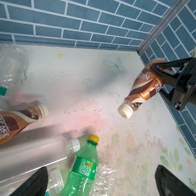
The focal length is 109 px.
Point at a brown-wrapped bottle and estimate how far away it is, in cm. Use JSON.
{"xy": [141, 91], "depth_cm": 23.6}
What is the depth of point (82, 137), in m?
0.33
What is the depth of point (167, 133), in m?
0.50
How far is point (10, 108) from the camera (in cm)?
27.9
